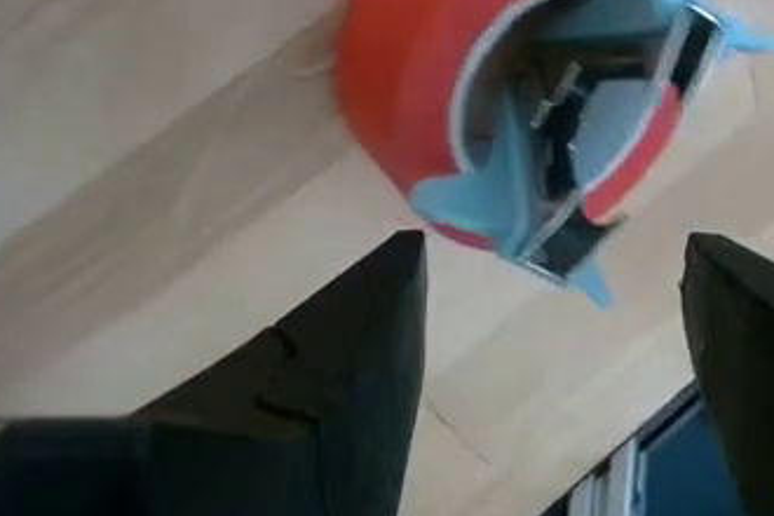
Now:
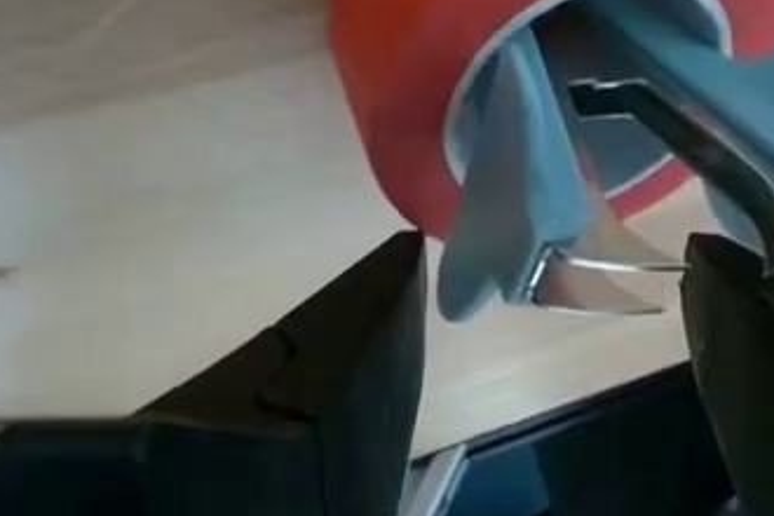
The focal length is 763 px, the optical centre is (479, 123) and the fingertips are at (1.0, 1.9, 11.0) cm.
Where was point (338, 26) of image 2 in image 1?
[356, 117]
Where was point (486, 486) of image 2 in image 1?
[674, 479]
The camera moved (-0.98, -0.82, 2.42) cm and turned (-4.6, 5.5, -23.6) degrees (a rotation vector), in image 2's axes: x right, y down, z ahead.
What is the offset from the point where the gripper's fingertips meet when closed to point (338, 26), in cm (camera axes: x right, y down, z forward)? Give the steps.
Match in image 1: (356, 117)
Lens distortion: small
Corrected for the turn = (356, 117) rotated by (4.6, -5.5, 23.6) degrees = (306, -9)
Disparity in y = -9 − 26 = -35 px
Pixels from centre = -9 − 123 = -132 px
Depth = (focal length × move down − pixels from centre × move ahead) ÷ disparity = (763 × (-0.82) − (-132) × 2.42) ÷ (-35) = (-625.66 − (-319.44)) ÷ (-35) = -306.22 ÷ (-35) = 8.7 cm
Right of the camera = (x − centre x) × depth ÷ focal length = (338 − 479) × 8.7 ÷ 763 = -1.6 cm
Down from the camera = (y − centre y) × depth ÷ focal length = (26 − 123) × 8.7 ÷ 763 = -1.1 cm
Offset = (right, down, depth) − fingertips = (-1.6, -1.1, 8.7) − (1.0, 1.9, 11.0) = (-2.6, -3.0, -2.3) cm
Would closing now pinch that exact spot? no
